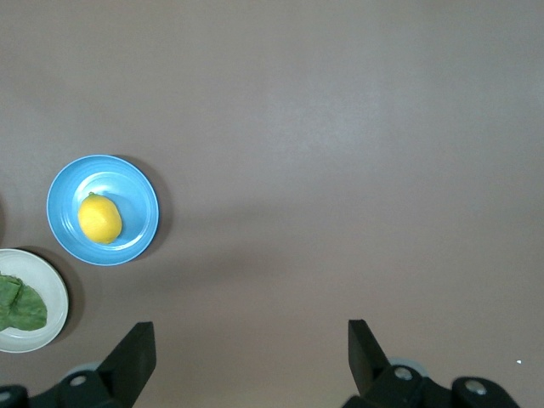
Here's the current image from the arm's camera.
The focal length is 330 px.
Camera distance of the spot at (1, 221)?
0.604 m
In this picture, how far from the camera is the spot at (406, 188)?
0.594 m
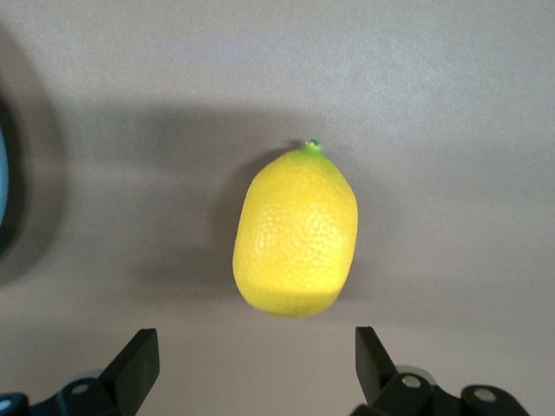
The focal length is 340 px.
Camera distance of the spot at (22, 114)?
0.186 m
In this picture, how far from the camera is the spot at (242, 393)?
0.239 m
